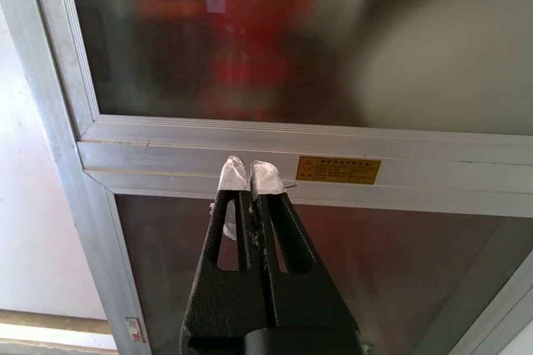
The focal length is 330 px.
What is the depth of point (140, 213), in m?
0.42
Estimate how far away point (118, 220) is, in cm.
43.7
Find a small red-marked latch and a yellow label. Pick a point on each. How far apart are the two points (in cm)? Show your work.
Small red-marked latch: at (132, 324), depth ≈ 58.5 cm
Yellow label: at (319, 168), depth ≈ 35.5 cm
Gap in the image plane ≈ 38.0 cm
Depth gap = 58.5 - 35.5 = 23.0 cm
Straight-line distance = √(gap in the image plane² + depth gap²) = √(38.0² + 23.0²) = 44.4 cm
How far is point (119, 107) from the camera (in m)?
0.36
